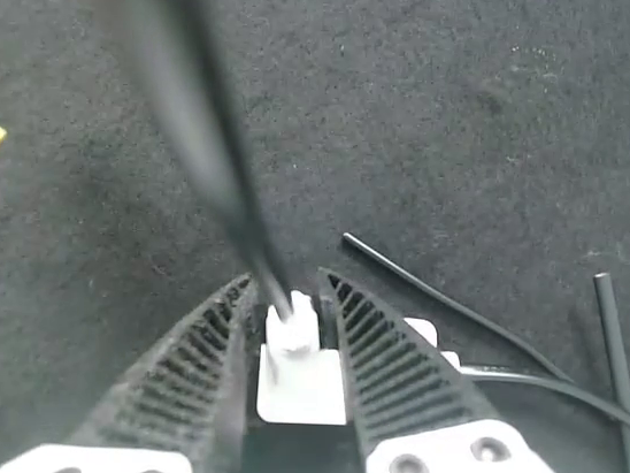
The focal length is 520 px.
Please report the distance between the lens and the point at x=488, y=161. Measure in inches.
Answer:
Approximately 7.0 in
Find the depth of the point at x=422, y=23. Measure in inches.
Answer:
Approximately 7.4 in
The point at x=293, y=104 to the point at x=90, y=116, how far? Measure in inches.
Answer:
Approximately 2.7 in
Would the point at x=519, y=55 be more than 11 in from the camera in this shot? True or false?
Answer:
False
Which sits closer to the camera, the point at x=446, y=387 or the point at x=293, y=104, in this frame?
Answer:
The point at x=446, y=387
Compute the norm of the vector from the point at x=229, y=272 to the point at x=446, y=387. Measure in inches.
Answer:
Approximately 3.5 in
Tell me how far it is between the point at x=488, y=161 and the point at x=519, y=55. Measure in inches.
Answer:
Approximately 1.7 in
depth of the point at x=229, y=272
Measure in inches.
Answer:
Approximately 6.5 in
